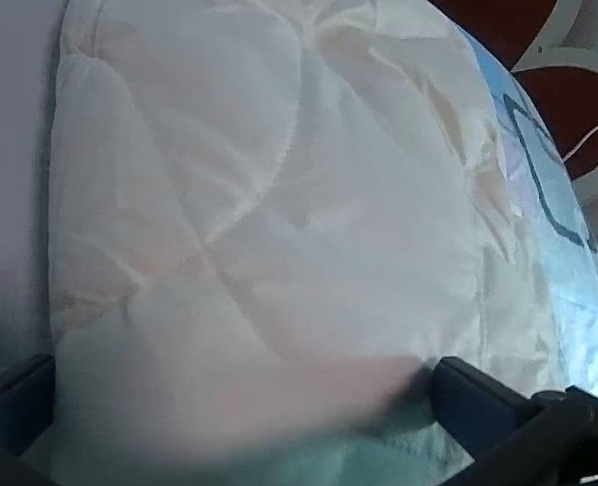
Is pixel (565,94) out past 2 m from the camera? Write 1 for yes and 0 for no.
0
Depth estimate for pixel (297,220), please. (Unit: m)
0.14 m
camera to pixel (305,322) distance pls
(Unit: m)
0.13 m
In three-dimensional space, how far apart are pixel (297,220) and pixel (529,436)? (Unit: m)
0.08 m
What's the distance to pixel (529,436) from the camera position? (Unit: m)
0.08 m
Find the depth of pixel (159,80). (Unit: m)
0.15 m
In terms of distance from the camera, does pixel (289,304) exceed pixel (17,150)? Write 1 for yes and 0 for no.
0
